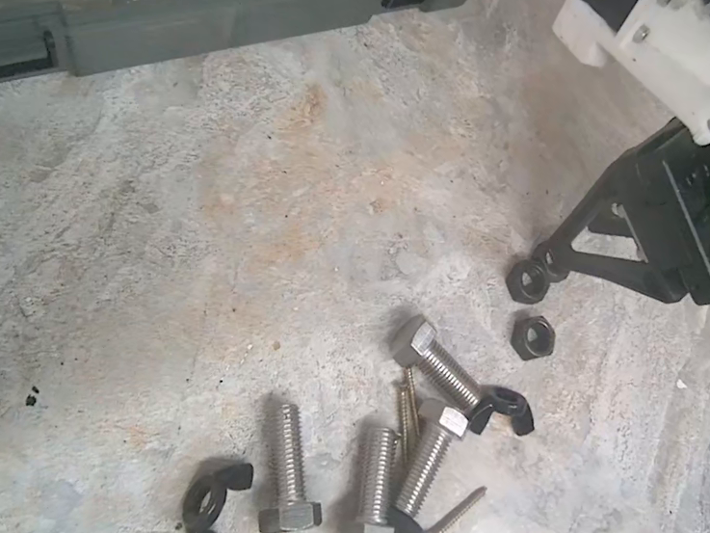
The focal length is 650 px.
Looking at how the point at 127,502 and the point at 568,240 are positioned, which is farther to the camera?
the point at 568,240

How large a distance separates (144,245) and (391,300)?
12.1 cm

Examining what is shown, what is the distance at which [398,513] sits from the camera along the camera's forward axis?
298mm

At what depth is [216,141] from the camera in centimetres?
32.3

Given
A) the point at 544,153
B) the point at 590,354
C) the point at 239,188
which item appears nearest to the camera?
the point at 239,188

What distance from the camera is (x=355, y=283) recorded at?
329 mm

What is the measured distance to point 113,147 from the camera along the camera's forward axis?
0.308 meters

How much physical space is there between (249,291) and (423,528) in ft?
0.445

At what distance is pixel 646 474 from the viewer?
1.172 feet

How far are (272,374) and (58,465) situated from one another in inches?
3.58

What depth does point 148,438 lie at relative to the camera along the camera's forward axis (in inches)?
11.19

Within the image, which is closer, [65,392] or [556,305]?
[65,392]

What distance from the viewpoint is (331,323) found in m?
0.321

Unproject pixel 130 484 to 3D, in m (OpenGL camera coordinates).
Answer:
(-0.091, -0.084, -0.278)

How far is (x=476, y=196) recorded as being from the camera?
1.196ft

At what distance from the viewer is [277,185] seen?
32.8cm

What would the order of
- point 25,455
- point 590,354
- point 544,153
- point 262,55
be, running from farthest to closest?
1. point 544,153
2. point 590,354
3. point 262,55
4. point 25,455

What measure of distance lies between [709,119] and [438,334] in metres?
0.161

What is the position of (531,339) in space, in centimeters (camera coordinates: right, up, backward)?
(10.0, -3.9, -35.3)

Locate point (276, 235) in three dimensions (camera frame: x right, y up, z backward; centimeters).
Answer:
(-3.7, 1.3, -32.2)

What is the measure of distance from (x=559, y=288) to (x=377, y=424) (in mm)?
135

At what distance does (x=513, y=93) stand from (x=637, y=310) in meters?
0.147

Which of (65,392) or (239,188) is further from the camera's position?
(239,188)
